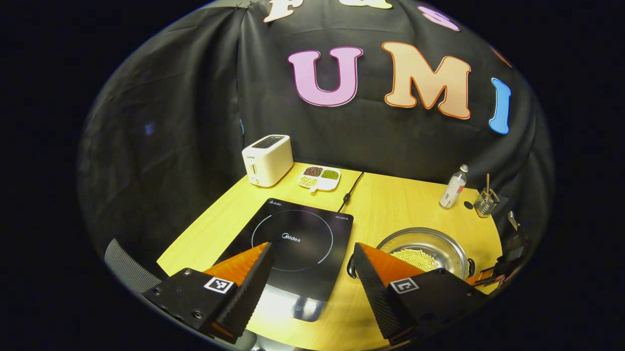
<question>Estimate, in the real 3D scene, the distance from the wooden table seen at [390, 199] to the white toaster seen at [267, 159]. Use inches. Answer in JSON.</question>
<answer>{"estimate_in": 18.0}</answer>
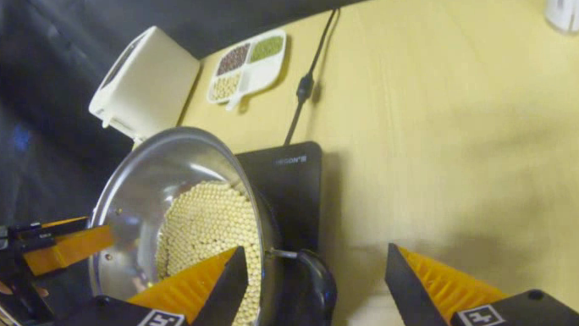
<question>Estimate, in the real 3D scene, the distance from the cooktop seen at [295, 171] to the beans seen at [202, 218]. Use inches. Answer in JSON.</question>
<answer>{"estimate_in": 4.8}</answer>
